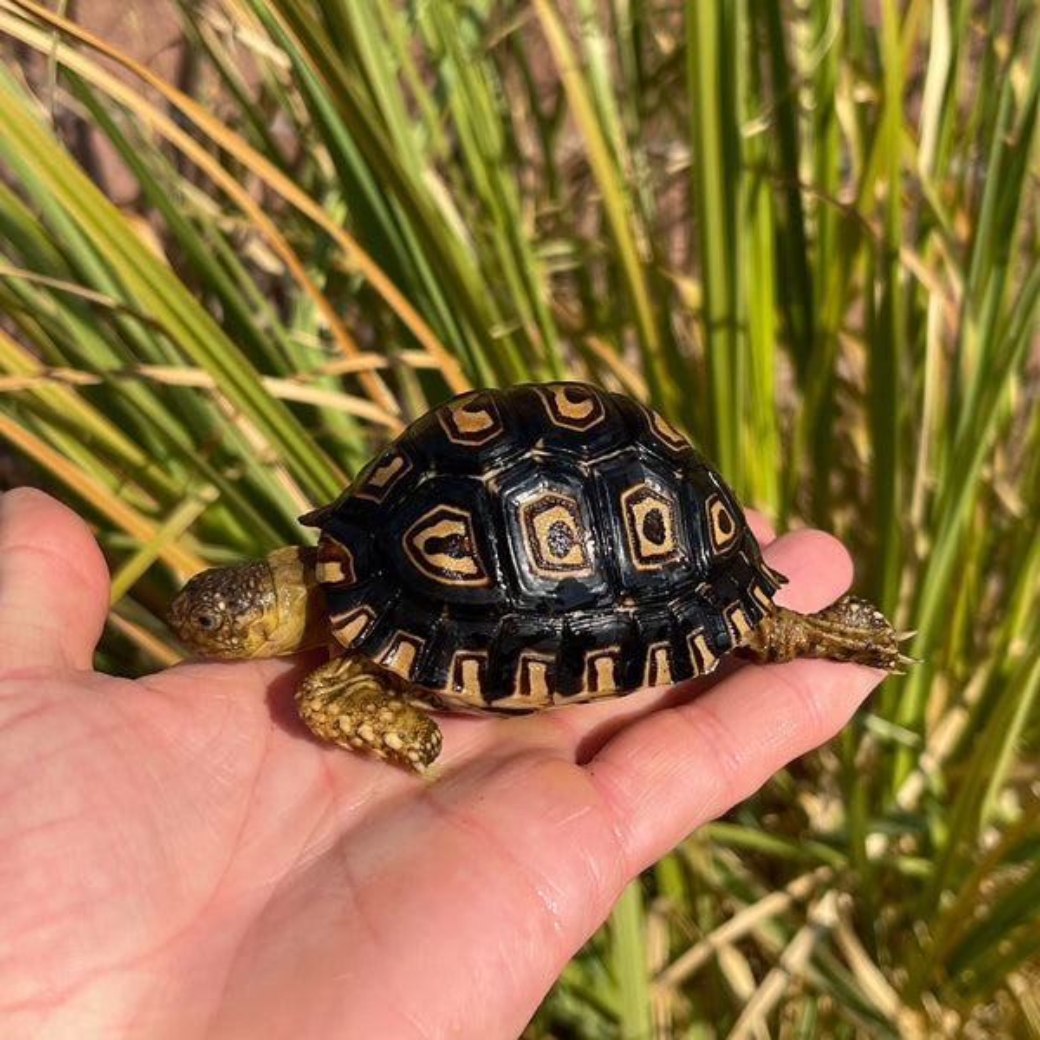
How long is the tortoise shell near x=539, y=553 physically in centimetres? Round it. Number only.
5
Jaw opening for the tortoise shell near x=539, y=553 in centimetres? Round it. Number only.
4
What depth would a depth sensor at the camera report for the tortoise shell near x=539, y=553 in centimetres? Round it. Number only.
16
